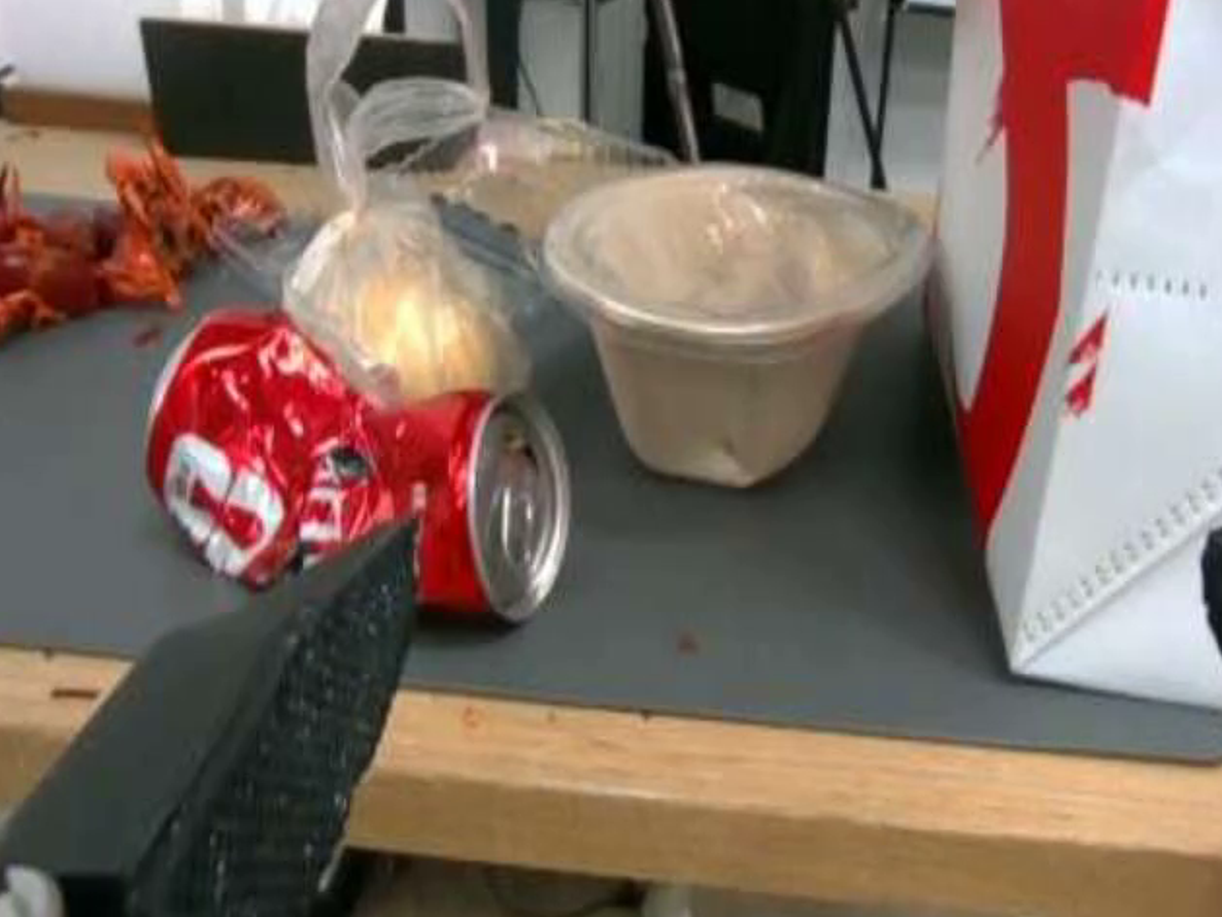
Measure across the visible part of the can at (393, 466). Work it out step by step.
Real size ≈ 13.8 cm
Opposite edges: (149, 433), (569, 490)
Apparent size = √((569 − 149)² + (490 − 433)²) = 424 px
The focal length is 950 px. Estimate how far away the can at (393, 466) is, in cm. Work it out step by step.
Distance = focal length × real size / apparent size = 950 × 13.8 / 424 = 30.9 cm
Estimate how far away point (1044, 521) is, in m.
0.264
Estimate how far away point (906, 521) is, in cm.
36.2
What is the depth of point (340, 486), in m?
0.296
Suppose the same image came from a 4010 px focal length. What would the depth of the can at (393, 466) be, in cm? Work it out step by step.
Distance = focal length × real size / apparent size = 4010 × 13.8 / 424 = 130.5 cm
